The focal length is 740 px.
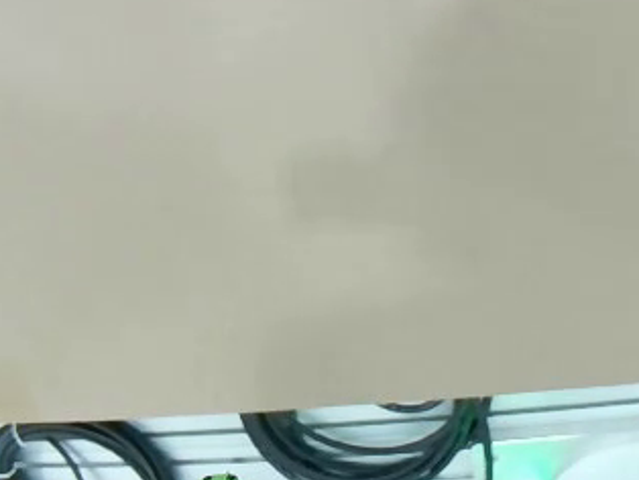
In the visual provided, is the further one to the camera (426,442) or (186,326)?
(426,442)

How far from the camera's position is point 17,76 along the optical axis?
11.88 inches

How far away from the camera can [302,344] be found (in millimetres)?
332

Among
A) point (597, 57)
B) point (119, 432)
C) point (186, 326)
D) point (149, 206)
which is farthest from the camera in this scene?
point (119, 432)

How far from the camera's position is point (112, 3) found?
282 mm

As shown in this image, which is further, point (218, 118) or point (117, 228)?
point (117, 228)

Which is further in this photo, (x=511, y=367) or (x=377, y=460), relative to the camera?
(x=377, y=460)

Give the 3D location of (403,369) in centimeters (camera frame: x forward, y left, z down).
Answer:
(32.8, -3.8, 5.8)

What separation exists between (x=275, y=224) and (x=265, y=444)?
27.9 centimetres

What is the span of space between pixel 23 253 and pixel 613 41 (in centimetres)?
27.6

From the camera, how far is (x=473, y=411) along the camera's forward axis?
49.5 cm

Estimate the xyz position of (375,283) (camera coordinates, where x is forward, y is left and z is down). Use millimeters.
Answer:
(312, -23, 18)

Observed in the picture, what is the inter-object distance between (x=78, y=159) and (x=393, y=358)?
0.166 m

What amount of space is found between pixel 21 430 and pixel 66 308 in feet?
0.918

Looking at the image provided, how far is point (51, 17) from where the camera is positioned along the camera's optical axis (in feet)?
0.946

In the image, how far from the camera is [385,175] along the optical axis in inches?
11.46

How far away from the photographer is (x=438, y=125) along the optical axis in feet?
0.914

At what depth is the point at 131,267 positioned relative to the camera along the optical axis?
33.1cm

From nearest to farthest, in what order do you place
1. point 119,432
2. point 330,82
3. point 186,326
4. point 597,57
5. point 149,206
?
point 597,57
point 330,82
point 149,206
point 186,326
point 119,432

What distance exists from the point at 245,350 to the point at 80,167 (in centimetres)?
11.2

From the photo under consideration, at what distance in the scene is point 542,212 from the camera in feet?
0.934

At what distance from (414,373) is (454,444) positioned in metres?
0.203

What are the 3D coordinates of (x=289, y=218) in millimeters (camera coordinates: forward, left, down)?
(307, 12, -9)
